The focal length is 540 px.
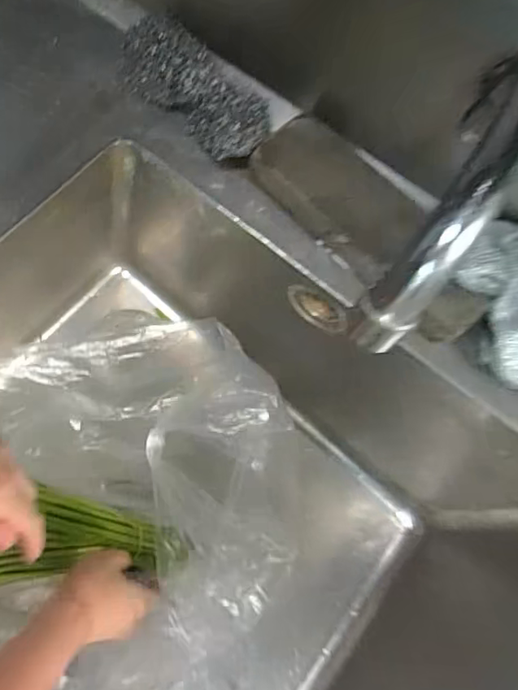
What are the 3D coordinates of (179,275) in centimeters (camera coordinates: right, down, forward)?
(-10.8, -9.4, 66.5)

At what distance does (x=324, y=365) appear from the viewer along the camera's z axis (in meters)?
0.618

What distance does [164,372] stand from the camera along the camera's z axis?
598mm

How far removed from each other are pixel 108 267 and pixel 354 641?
488mm

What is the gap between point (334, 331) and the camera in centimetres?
55.7

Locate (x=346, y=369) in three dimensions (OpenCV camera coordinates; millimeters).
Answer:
(75, 15, 600)

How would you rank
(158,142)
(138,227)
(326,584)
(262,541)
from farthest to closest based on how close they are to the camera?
(326,584)
(138,227)
(262,541)
(158,142)

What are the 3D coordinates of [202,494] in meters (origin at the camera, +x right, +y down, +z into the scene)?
(-0.067, 0.137, 0.555)

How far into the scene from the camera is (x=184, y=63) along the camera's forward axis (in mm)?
463

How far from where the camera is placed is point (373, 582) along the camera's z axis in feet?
2.262

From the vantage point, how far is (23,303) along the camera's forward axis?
566 mm

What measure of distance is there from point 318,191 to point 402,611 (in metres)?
0.444

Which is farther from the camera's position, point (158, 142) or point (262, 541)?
point (262, 541)

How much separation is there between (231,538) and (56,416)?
8.14 inches

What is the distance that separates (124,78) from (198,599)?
519 millimetres

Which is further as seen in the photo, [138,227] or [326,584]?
[326,584]

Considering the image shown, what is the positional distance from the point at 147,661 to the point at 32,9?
2.116ft

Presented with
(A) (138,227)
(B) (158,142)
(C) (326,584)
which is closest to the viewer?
(B) (158,142)

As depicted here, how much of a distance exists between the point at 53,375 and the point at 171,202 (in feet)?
0.702

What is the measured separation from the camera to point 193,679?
23.95 inches

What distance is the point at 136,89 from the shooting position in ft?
1.586

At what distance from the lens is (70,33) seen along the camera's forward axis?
1.578 feet
